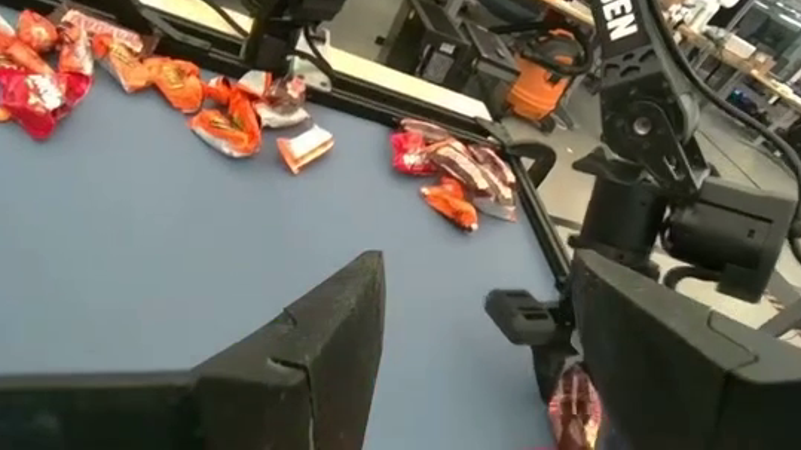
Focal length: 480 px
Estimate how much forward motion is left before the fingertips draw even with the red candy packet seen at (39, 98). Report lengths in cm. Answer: 28.5 centimetres
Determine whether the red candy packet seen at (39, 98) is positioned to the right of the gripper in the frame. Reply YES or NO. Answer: NO
